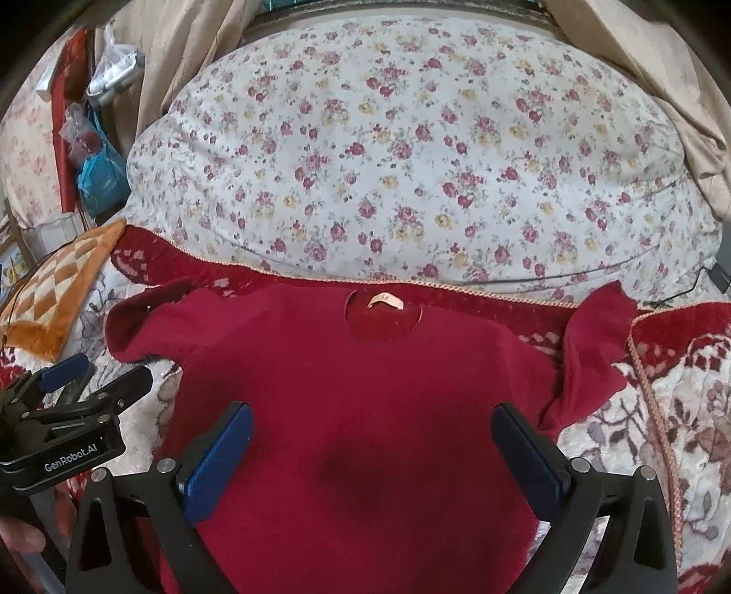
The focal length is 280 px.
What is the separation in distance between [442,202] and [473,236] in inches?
2.73

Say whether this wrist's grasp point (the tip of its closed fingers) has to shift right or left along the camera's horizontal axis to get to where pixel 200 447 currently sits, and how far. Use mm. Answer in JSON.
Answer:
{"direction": "left", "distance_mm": 56}

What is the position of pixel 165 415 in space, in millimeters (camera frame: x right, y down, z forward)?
(-213, 96, 229)

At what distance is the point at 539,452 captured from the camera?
71 millimetres

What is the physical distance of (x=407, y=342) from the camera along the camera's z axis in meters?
0.31

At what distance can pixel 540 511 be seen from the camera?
6.0cm

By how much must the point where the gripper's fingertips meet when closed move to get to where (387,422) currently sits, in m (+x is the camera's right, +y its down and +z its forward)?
(0.016, 0.047, 0.100)

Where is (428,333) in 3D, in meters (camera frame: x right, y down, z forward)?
(0.071, 0.011, 0.325)

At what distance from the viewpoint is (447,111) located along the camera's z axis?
13.72 inches

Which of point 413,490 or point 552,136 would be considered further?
point 552,136

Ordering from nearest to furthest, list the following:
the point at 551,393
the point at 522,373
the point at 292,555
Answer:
the point at 292,555, the point at 551,393, the point at 522,373

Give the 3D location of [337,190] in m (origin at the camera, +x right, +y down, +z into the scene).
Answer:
(-0.050, -0.216, 0.418)

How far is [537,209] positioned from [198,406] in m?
0.52

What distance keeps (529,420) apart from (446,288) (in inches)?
9.79

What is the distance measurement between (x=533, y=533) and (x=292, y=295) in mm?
384

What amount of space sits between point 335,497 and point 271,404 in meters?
0.10

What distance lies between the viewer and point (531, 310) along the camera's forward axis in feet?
1.26

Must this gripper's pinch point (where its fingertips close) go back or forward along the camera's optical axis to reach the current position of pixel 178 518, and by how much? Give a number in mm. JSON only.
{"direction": "back", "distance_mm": 86}

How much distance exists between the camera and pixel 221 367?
0.856 ft

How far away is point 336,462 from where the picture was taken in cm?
20.2

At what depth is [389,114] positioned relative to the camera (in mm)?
370

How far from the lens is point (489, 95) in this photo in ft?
1.04

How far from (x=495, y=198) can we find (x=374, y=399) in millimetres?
350

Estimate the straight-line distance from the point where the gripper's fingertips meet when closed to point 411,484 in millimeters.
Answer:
106

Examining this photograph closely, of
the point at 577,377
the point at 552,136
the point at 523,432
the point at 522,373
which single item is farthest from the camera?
the point at 552,136

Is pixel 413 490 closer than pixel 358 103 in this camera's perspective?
Yes

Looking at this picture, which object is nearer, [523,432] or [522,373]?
[523,432]
